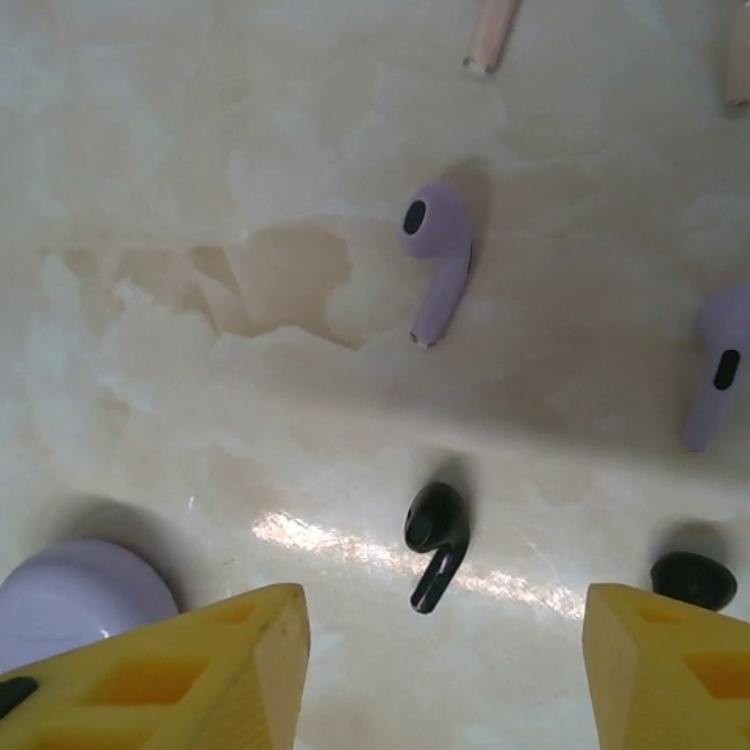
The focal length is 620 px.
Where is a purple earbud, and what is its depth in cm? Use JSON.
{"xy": [436, 230], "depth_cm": 11.7}
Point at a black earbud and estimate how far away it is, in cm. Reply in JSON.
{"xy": [436, 524], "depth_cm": 12.9}
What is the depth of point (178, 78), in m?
0.14
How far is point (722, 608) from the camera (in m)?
0.12
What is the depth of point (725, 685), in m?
0.07
